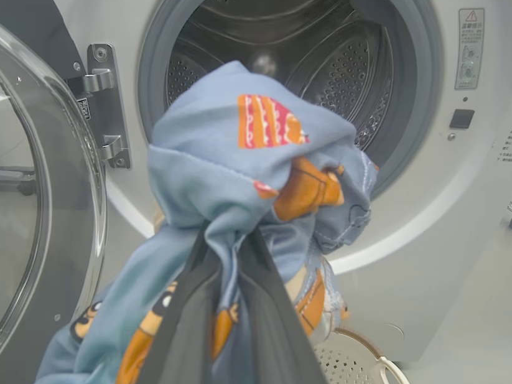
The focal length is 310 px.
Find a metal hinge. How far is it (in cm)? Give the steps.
Location: (96, 86)
Edges: (87, 49), (106, 160)
Apparent size = sqrt((106 - 87)^2 + (160 - 49)^2) = 113 px
Real size: about 10.6 cm
Distance from the camera = focal length * real size / apparent size = 310 * 10.6 / 113 = 29.1 cm
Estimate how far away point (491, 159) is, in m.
0.302
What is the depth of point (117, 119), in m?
0.306
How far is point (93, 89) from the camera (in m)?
0.275
